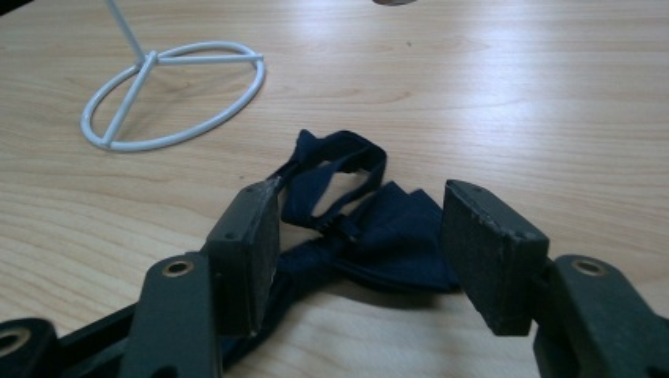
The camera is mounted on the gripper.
At which pixel can you see the table, and how far away, in inches? <512, 95>, 7.9in
